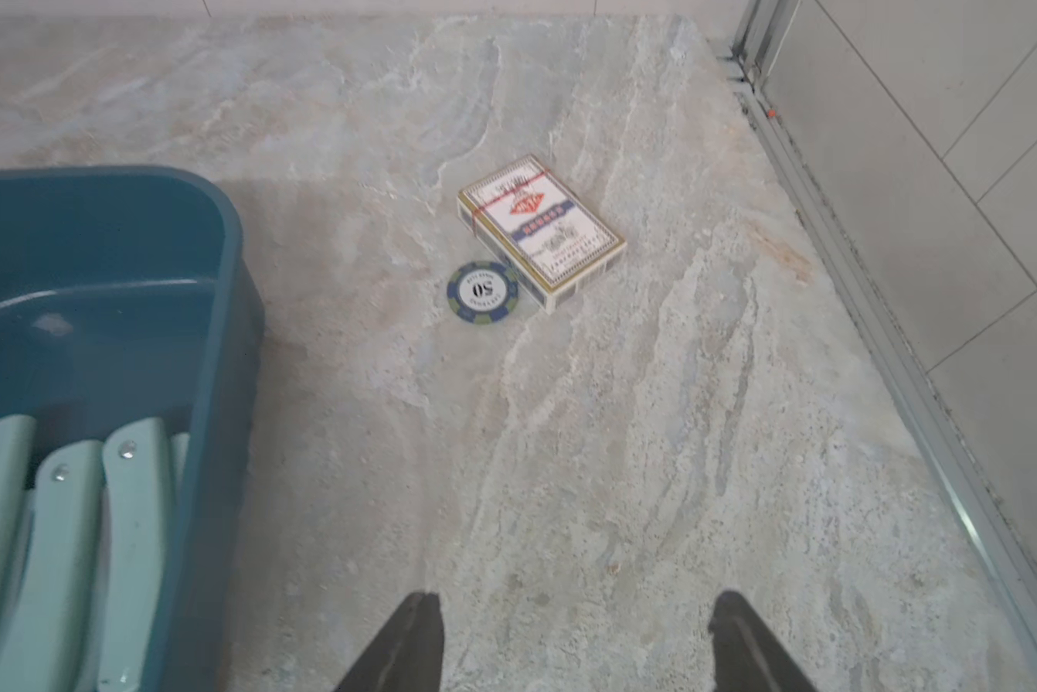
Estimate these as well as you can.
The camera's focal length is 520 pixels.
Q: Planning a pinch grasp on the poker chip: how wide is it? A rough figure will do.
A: 41 mm
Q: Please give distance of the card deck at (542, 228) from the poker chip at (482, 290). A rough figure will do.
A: 48 mm
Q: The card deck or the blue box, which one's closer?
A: The blue box
